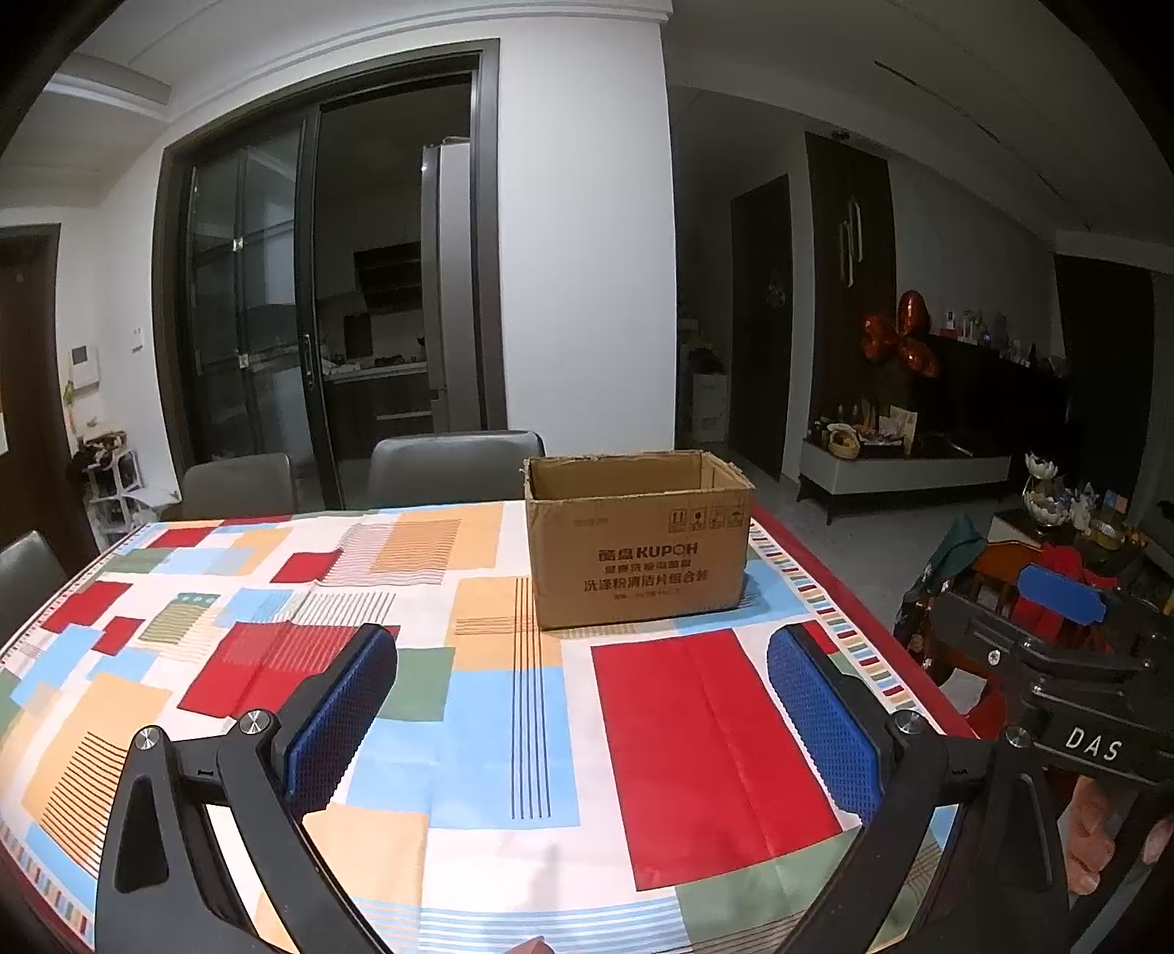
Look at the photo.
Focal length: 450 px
How far does the box lie from the point of view of this shot? Tell me briefly.
Approximately 44.7 centimetres.
Estimate the camera's range to the table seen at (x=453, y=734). Tell me briefly.
Somewhere near 34.4 centimetres.
how wide the box is? Tell me briefly.
Looks like 23.1 centimetres.
